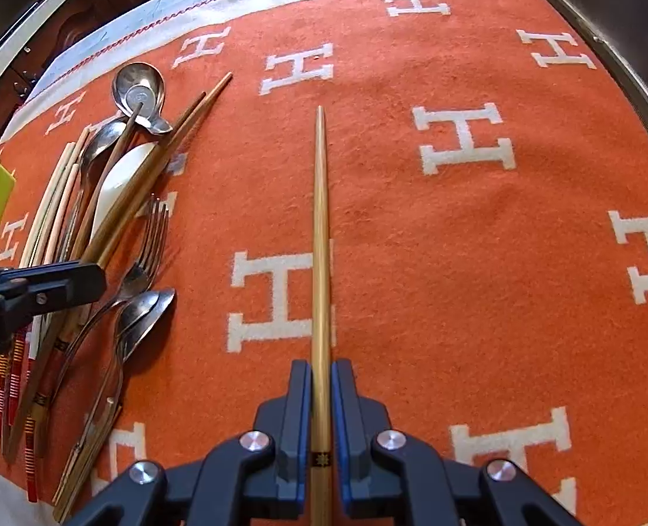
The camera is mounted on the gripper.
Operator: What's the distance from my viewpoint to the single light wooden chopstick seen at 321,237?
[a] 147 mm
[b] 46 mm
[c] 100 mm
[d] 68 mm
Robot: a
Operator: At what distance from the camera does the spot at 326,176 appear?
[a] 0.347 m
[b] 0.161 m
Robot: b
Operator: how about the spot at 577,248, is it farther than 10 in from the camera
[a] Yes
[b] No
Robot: b
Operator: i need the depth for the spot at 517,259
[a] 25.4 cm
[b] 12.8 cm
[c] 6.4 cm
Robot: b
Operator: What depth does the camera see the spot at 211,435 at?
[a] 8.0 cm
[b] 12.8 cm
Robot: b
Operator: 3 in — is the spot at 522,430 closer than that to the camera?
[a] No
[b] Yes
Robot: a
